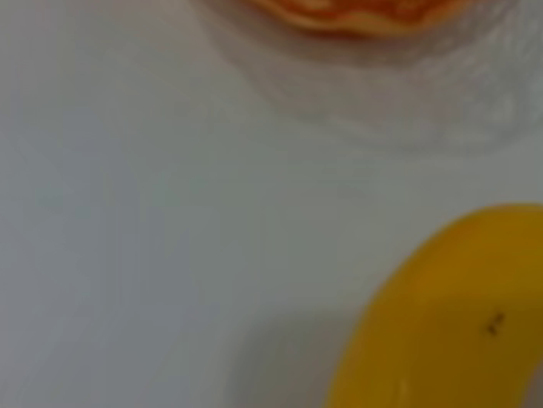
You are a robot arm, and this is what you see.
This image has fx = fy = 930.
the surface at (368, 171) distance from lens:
25.5 cm
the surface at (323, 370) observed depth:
22.9 cm
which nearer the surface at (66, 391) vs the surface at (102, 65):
the surface at (66, 391)
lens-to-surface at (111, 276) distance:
23.2 cm
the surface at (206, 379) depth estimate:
22.4 cm
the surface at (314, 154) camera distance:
25.5 cm
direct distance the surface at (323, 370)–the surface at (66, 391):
6.2 cm
